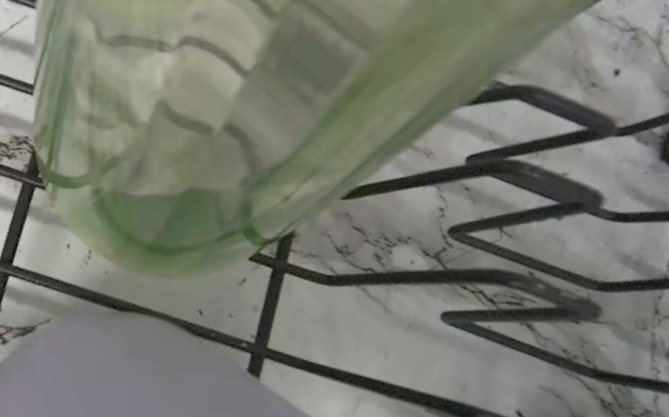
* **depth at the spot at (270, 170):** 85 mm
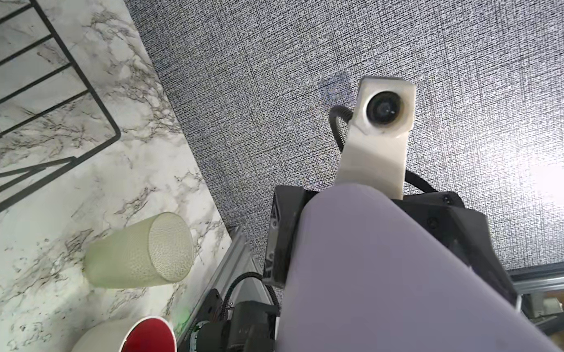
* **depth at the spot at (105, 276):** 316 mm
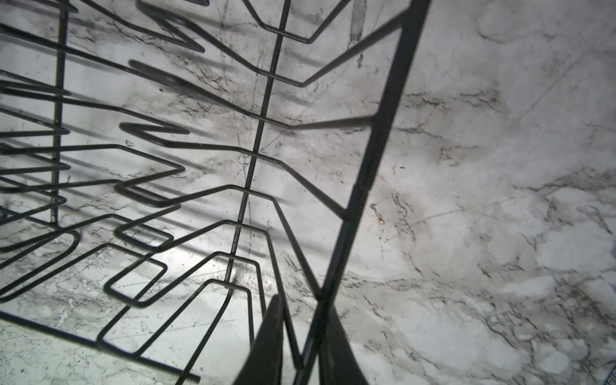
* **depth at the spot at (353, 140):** 169 mm
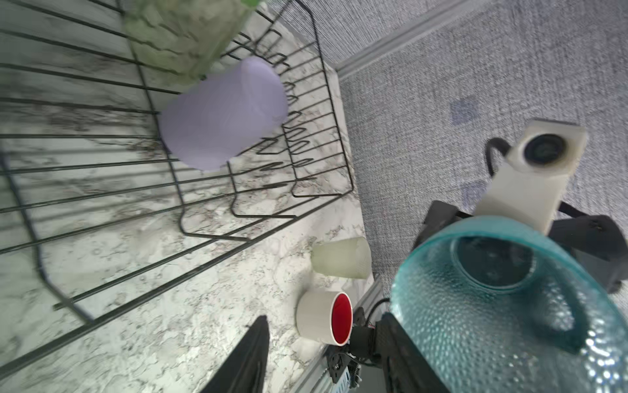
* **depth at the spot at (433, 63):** 685 mm
